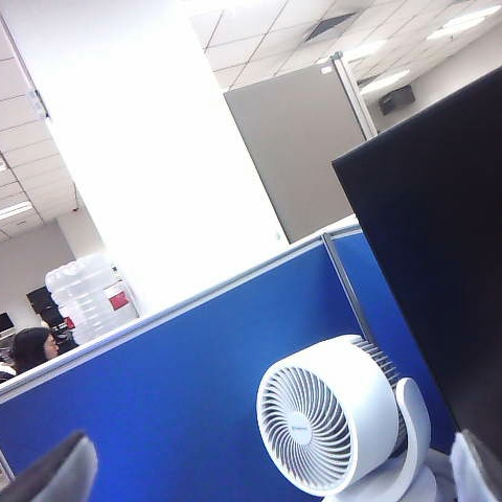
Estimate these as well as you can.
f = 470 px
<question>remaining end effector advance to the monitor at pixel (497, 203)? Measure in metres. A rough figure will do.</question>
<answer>0.24 metres</answer>
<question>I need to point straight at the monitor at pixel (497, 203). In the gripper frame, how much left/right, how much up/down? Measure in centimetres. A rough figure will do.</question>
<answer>13 centimetres to the right, then 6 centimetres down</answer>
